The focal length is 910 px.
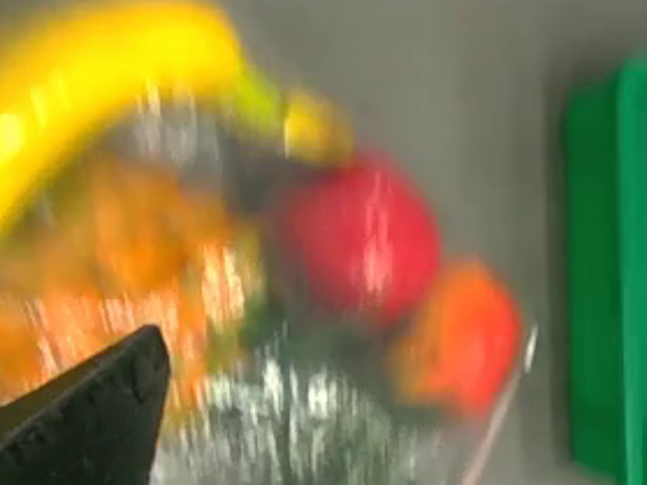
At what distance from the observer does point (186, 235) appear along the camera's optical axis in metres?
0.335

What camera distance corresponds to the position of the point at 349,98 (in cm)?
45.5

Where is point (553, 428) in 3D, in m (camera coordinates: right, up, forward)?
(0.134, -0.108, 0.518)

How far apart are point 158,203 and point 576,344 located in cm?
27.6

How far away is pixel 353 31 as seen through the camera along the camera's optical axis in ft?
1.493

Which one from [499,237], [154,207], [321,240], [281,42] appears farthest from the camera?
[499,237]

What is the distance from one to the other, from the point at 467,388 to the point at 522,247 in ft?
0.375

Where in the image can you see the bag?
(179,342)

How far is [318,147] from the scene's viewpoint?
1.281 ft

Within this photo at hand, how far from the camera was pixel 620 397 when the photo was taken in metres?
0.472

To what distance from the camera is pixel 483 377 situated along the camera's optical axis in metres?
0.426

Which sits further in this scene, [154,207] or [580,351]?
[580,351]

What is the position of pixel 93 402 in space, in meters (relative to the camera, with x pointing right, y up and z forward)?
(-0.027, -0.019, 0.115)

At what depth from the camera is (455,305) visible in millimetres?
420

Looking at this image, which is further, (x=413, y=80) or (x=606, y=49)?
(x=606, y=49)

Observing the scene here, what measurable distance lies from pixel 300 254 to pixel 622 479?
0.225m

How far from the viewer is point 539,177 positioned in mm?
510

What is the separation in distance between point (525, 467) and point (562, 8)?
266 mm
